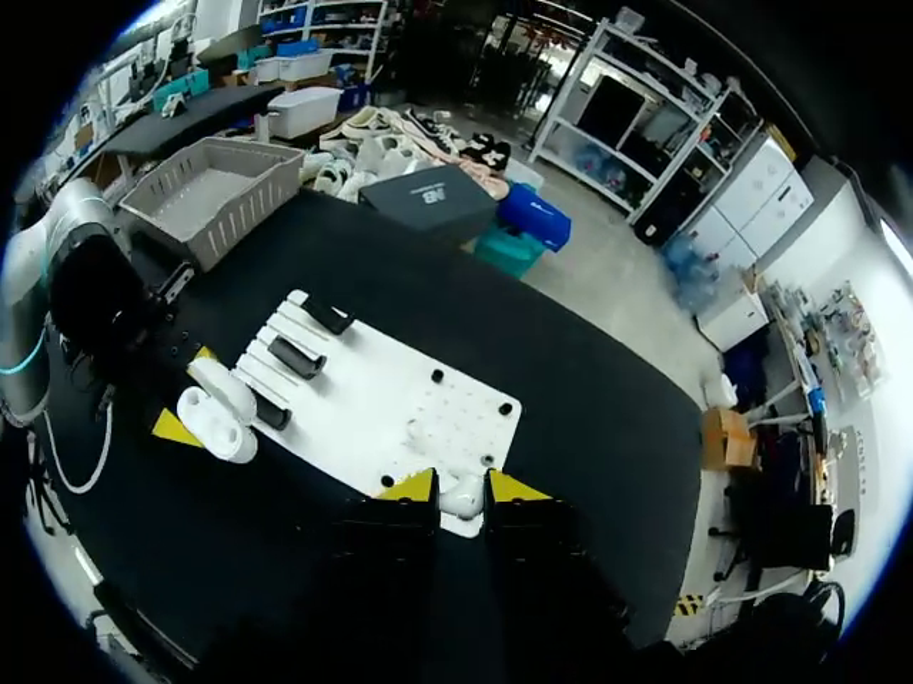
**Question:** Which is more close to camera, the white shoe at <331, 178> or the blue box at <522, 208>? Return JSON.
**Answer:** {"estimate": "white shoe"}

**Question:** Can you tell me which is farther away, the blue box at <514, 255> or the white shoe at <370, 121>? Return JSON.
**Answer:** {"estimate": "blue box"}

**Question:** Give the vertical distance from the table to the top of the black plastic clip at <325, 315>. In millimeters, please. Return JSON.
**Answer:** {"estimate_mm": 34}

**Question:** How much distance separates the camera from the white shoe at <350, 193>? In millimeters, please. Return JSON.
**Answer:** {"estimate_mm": 713}

